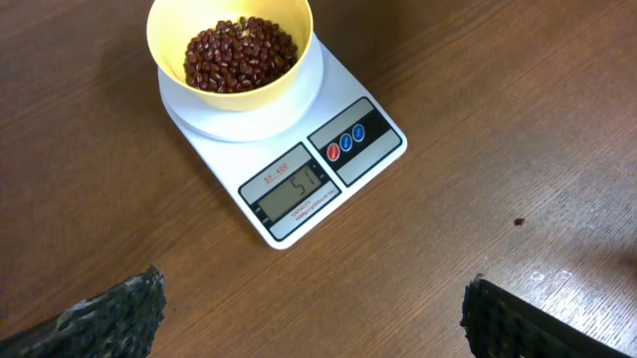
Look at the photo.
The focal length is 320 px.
The estimated width of the display is 0.021 m.
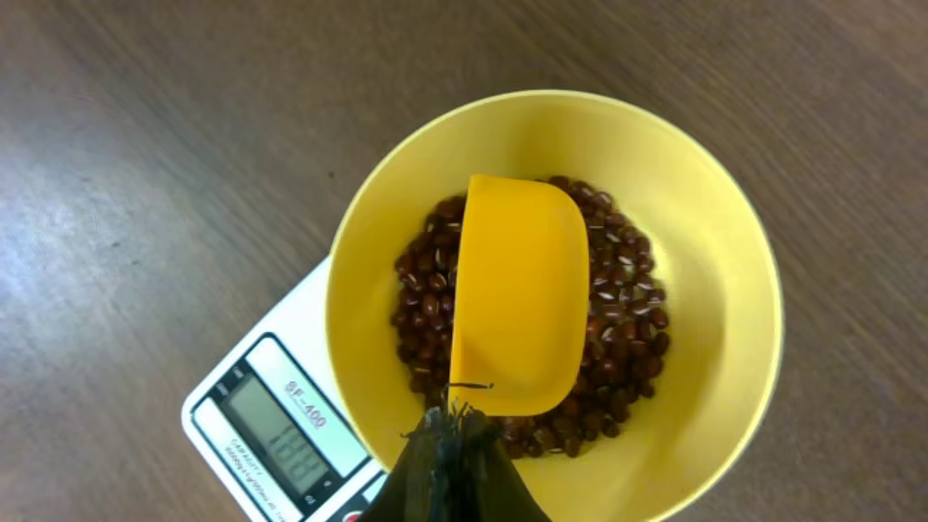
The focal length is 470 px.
The estimated width of the yellow scoop is 0.031 m.
